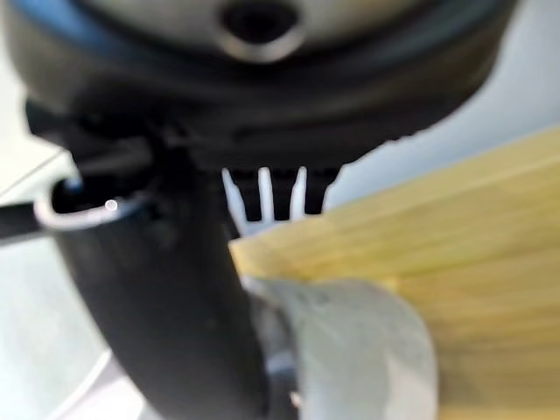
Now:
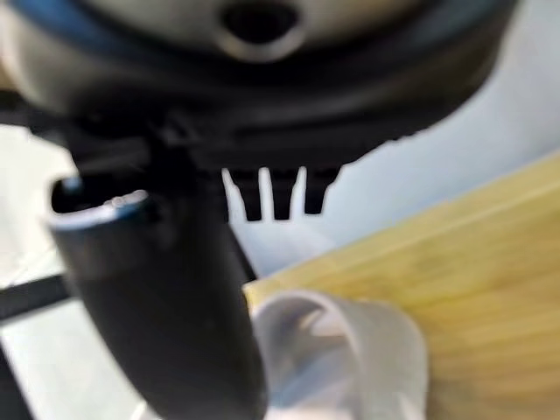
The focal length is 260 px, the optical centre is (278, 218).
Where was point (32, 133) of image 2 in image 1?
on the gripper
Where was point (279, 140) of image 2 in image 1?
on the gripper
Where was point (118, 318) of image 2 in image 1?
on the gripper
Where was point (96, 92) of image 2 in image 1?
on the gripper
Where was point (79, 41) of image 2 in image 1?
on the gripper
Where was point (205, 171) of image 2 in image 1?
on the gripper
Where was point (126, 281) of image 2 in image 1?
on the gripper
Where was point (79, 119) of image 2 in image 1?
on the gripper
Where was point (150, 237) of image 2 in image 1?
on the gripper
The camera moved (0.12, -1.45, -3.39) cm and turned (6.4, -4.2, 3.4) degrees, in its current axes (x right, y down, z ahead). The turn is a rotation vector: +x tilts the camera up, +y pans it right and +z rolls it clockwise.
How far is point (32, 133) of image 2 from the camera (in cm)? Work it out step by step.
In image 1: it moves with the camera, so can't triangulate
Estimated depth ≈ 4.9 cm
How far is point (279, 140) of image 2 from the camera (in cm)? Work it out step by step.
In image 1: it moves with the camera, so can't triangulate
Estimated depth ≈ 5.4 cm
